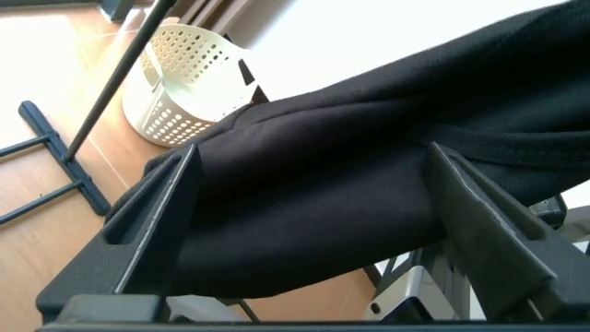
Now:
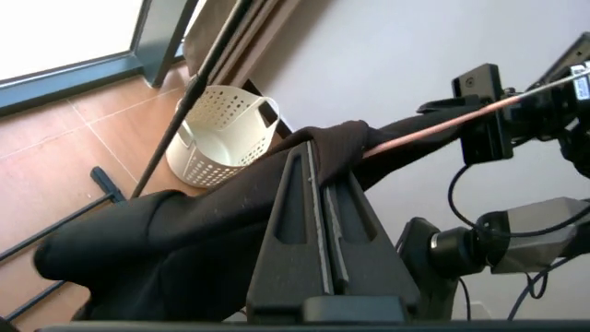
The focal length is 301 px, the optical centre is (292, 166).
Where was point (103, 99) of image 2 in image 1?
[46, 21]
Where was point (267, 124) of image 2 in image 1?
[247, 82]
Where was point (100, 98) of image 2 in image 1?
[41, 19]
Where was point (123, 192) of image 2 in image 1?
[62, 136]
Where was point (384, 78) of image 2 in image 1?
[379, 49]
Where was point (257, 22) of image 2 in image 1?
out of view
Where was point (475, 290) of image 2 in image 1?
hidden
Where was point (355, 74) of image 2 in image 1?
[348, 40]
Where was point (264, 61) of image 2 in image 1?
[247, 15]
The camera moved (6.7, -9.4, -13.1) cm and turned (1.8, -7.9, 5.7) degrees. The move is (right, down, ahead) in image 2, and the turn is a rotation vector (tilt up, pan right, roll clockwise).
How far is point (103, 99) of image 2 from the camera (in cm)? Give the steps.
Match in image 1: (46, 21)
Lens distortion: small
Without the rotation = (46, 21) rotated by (-1.8, 7.9, -5.7) degrees = (100, 66)
Shift in y = 66 - 99 = -33 px
Pixels from centre = 66 - 166 = -100 px
Depth = (focal length * move down - pixels from centre * move ahead) / shift = (301 * (-9.4) - (-100) * (-13.1)) / (-33) = (-2829.4 - 1310) / (-33) = -4139.4 / (-33) = 125.4 cm
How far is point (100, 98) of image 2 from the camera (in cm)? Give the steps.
Match in image 1: (41, 19)
Lens distortion: small
Without the rotation = (41, 19) rotated by (-1.8, 7.9, -5.7) degrees = (96, 65)
Shift in y = 65 - 98 = -33 px
Pixels from centre = 65 - 166 = -101 px
Depth = (focal length * move down - pixels from centre * move ahead) / shift = (301 * (-9.4) - (-101) * (-13.1)) / (-33) = (-2829.4 - 1323.1) / (-33) = -4152.5 / (-33) = 125.8 cm
